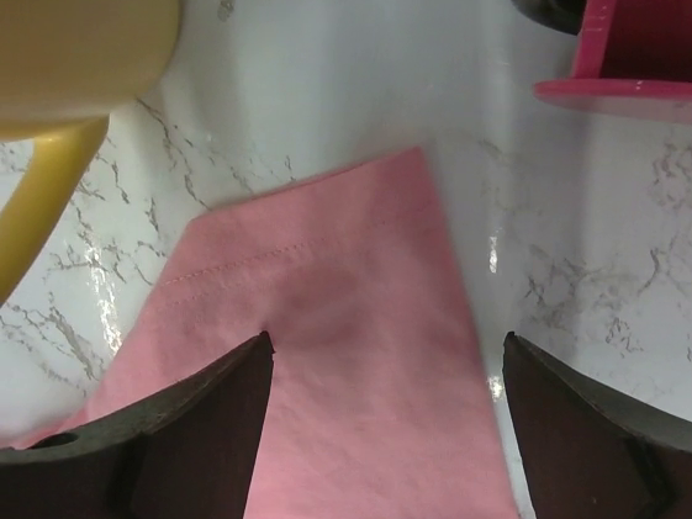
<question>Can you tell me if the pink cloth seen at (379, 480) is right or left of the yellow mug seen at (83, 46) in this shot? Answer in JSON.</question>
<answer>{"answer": "right"}</answer>
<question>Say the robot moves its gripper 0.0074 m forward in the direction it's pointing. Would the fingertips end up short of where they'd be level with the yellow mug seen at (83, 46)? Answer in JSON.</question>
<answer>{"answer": true}</answer>
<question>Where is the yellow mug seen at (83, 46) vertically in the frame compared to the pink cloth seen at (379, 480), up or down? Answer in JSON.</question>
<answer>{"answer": "up"}</answer>
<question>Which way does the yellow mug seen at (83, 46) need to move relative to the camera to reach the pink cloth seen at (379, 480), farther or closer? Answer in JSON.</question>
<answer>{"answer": "farther"}</answer>
